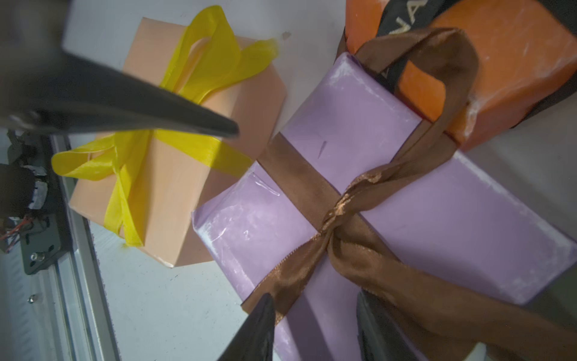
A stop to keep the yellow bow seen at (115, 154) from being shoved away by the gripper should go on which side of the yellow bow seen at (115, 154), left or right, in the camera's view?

Left

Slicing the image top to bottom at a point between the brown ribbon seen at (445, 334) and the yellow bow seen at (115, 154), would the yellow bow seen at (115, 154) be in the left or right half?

Left

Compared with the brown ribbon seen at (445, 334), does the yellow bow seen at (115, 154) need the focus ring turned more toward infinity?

Yes

